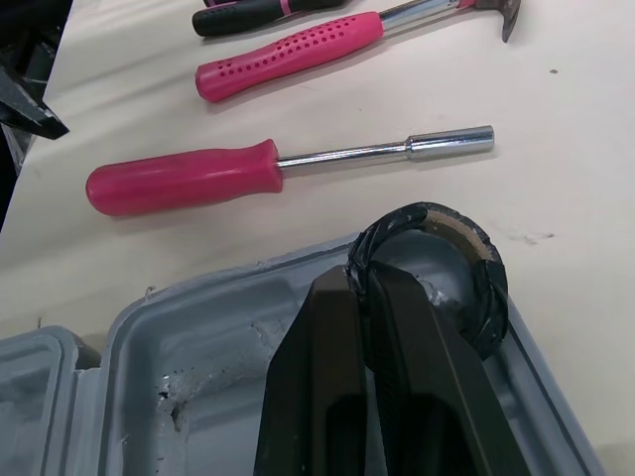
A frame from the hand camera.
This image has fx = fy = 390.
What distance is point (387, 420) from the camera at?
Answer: approximately 67 mm
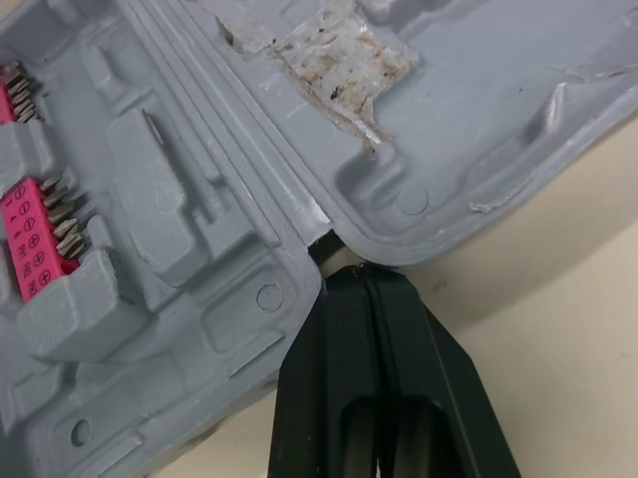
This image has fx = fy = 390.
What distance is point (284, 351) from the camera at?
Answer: approximately 92 mm
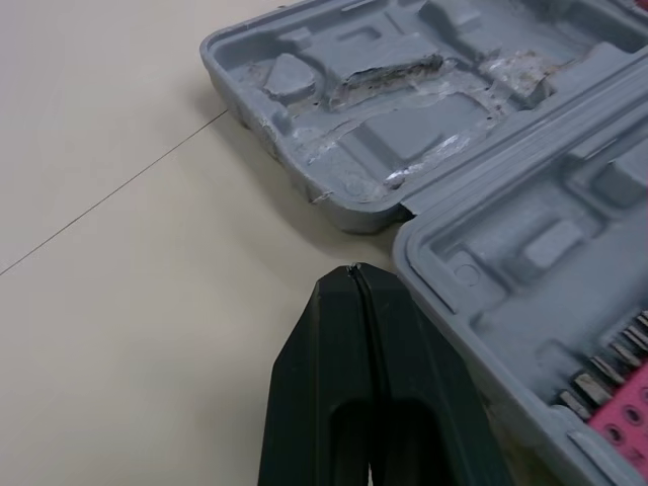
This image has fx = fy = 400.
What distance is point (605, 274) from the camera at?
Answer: approximately 142 mm
